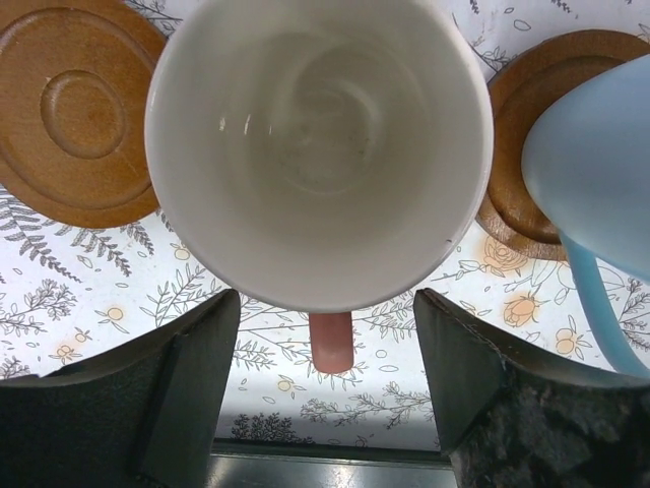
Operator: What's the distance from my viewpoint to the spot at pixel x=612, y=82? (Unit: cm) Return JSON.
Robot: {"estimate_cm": 13.6}
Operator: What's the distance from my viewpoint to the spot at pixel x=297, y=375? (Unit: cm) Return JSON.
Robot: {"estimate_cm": 24.0}
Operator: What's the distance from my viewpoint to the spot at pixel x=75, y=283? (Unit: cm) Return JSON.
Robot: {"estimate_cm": 22.2}
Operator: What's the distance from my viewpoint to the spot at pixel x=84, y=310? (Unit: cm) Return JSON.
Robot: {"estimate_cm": 22.7}
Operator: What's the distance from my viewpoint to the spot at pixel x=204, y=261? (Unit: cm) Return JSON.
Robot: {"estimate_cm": 9.9}
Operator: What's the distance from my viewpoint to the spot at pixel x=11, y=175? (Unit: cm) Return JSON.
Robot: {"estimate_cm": 19.4}
